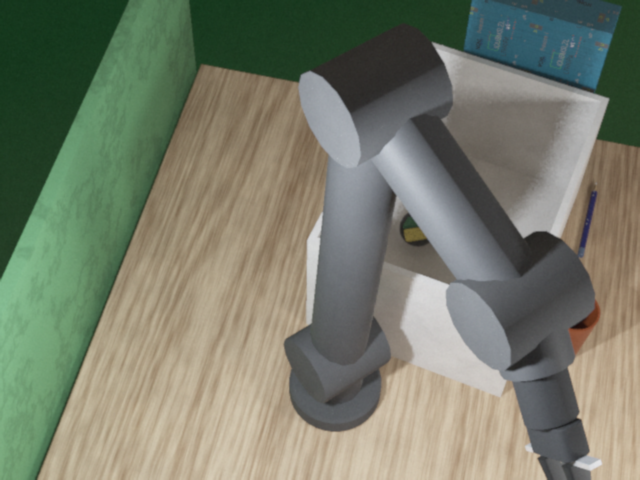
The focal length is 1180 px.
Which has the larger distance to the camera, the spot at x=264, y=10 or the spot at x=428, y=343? It would be the spot at x=264, y=10.
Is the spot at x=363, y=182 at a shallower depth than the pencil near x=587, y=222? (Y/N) Y
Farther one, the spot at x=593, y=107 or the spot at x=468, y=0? The more distant is the spot at x=468, y=0.
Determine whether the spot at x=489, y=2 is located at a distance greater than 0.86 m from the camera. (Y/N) Y
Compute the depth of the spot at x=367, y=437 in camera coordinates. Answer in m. Roughly 1.64 m.
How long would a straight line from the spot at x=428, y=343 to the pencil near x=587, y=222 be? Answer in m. approx 0.37 m
